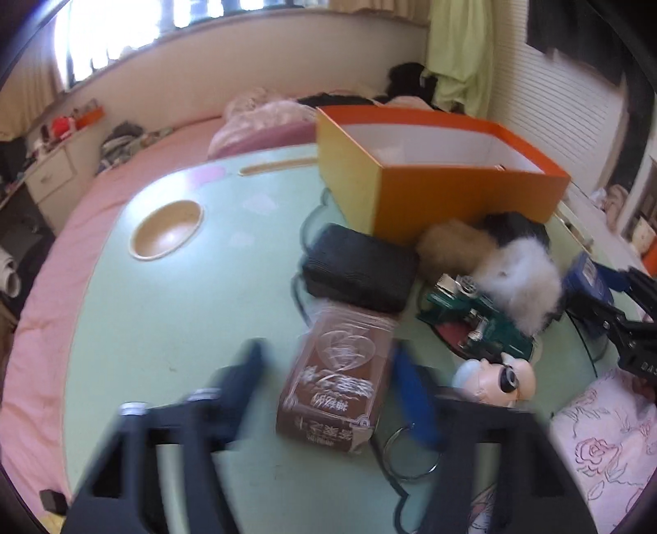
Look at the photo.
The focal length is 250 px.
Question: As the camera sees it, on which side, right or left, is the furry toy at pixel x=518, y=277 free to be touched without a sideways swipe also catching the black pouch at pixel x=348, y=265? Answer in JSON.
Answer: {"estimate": "right"}

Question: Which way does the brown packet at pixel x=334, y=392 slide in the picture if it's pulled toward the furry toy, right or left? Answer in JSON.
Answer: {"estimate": "right"}

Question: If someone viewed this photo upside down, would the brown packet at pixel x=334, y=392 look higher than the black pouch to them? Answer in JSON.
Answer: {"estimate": "yes"}

